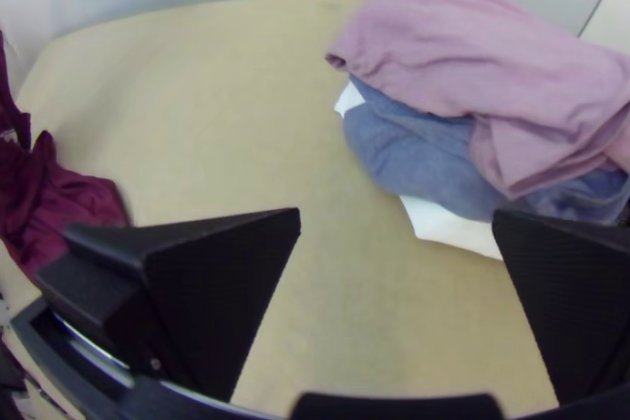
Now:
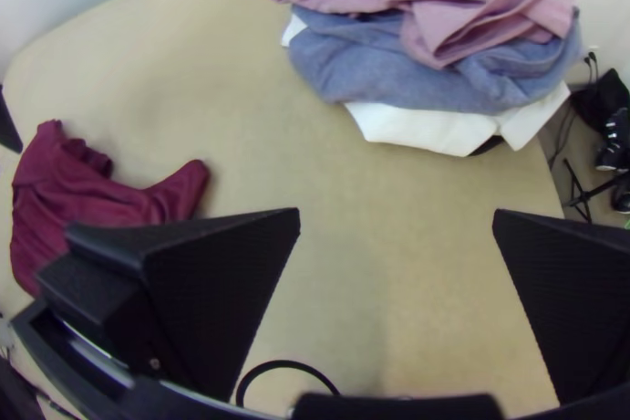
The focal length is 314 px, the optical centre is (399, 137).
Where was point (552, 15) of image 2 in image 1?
[628, 152]
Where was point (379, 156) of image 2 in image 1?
[425, 249]
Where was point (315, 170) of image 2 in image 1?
[358, 255]
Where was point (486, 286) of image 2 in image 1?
[505, 379]
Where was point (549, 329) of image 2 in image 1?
on the gripper
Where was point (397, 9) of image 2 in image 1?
[469, 116]
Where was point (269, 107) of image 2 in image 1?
[316, 179]
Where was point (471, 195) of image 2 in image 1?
[507, 296]
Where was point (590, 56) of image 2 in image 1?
hidden
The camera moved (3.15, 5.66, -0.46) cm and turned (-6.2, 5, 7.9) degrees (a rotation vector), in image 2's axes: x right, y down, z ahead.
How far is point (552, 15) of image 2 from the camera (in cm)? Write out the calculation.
Match in image 1: (628, 152)
Lens distortion: too large to triangulate
Depth ~ 19.0 cm
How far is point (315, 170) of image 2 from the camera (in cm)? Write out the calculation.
Match in image 1: (358, 255)
Lens distortion: too large to triangulate
Depth ~ 30.0 cm
